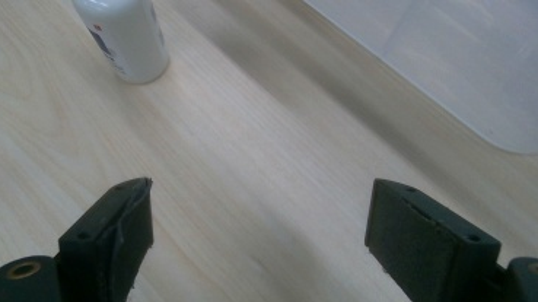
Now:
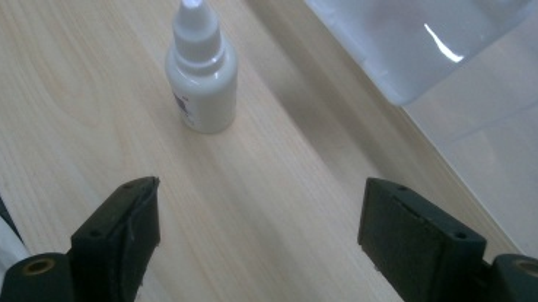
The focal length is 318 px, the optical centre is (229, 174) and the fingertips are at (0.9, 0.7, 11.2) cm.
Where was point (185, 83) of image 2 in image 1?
[95, 9]
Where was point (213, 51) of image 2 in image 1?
out of view
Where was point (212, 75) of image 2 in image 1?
out of view
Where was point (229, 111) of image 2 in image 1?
[157, 49]
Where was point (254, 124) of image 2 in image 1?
[190, 67]
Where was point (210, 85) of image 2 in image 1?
[120, 4]
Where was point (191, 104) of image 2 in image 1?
[107, 34]
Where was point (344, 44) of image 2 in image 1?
out of view
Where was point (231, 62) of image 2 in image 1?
out of view
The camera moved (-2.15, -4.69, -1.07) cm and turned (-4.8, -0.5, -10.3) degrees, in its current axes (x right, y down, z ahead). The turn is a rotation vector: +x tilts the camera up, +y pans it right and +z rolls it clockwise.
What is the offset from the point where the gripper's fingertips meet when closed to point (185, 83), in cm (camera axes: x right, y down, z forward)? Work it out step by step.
In image 1: (95, 9)
Lens distortion: small
Corrected for the turn = (95, 9) rotated by (4.8, 0.5, 10.3) degrees = (127, -48)
Parallax in y = -48 - 83 = -131 px
Pixels from centre = -48 - 174 = -222 px
Depth = (focal length * move down - pixels from centre * move ahead) / parallax = (318 * (-4.69) - (-222) * (-1.07)) / (-131) = (-1491.42 - 237.54) / (-131) = -1728.96 / (-131) = 13.2 cm
Right of the camera = (x - centre x) * depth / focal length = (185 - 229) * 13.2 / 318 = -1.8 cm
Down from the camera = (y - centre y) * depth / focal length = (83 - 174) * 13.2 / 318 = -3.8 cm
Offset = (right, down, depth) - fingertips = (-1.8, -3.8, 13.2) - (0.9, 0.7, 11.2) = (-2.7, -4.5, 2.0) cm
Is that point where the fingertips would close? no
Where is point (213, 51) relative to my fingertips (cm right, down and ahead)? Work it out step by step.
In image 1: out of view, so can't triangulate
Estimated depth ≈ 11.8 cm
Right of the camera = (x - centre x) * depth / focal length = (213 - 229) * 11.8 / 318 = -0.6 cm
Down from the camera = (y - centre y) * depth / focal length = (51 - 174) * 11.8 / 318 = -4.6 cm
Offset = (right, down, depth) - fingertips = (-0.6, -4.6, 11.8) - (0.9, 0.7, 11.2) = (-1.5, -5.3, 0.6) cm
Is that point where the fingertips would close? no
